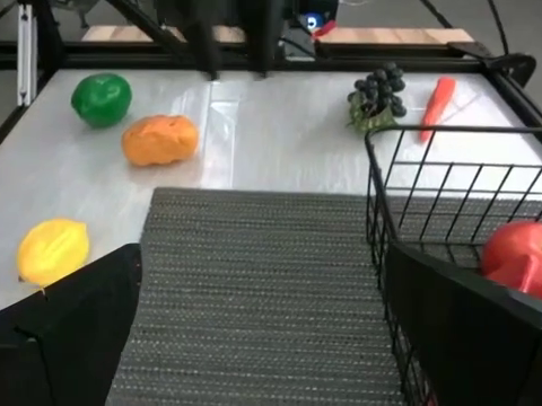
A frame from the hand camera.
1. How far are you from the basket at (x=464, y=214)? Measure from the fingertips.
33.2 centimeters
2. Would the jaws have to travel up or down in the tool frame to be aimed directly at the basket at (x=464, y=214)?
down
